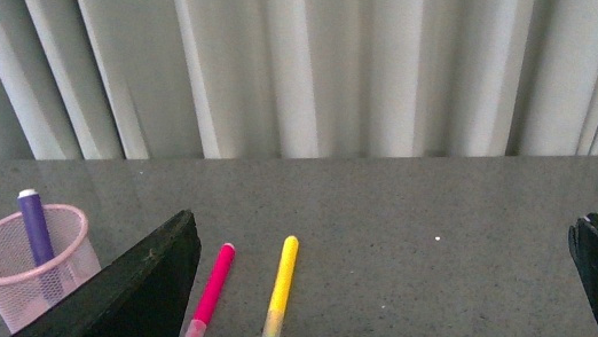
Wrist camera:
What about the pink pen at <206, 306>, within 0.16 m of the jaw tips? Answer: no
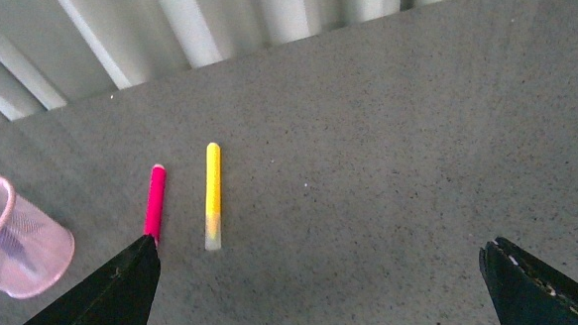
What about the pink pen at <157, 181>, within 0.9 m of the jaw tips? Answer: yes
